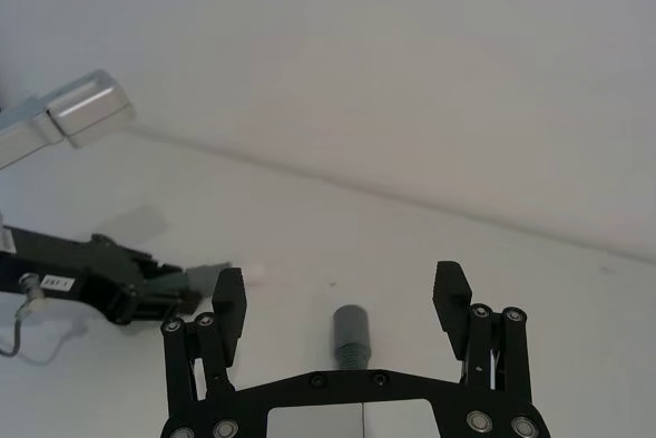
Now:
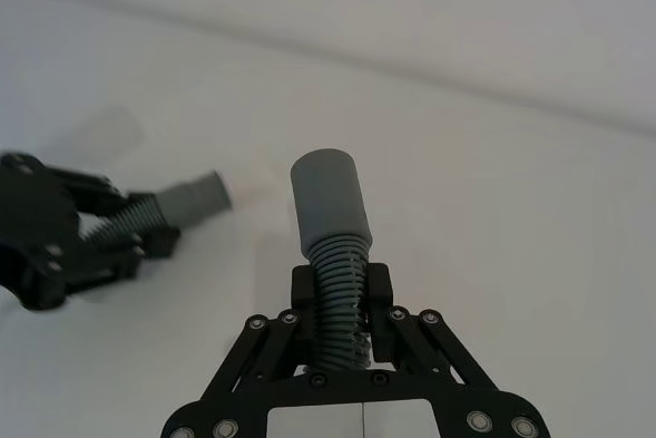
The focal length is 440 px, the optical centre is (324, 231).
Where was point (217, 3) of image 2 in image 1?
[224, 194]
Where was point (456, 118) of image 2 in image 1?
[384, 268]
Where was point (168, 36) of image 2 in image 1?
[189, 213]
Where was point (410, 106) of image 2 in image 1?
[353, 260]
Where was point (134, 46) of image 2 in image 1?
[165, 218]
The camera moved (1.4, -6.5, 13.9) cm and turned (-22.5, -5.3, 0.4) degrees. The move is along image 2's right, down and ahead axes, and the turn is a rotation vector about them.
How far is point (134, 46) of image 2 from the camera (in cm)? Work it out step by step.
In image 1: (165, 218)
Lens distortion: small
With the camera's turn undone = (165, 218) rotated by (22.5, 5.3, -0.4) degrees = (197, 38)
Parallax in x = 197 - 134 = 63 px
Pixels from centre = 197 - 324 = -127 px
Depth = (focal length × move right - pixels from centre × move ahead) / parallax = (440 × 1.4 - (-127) × 13.9) / 63 = (616 - (-1765.3)) / 63 = 2381.3 / 63 = 37.8 cm
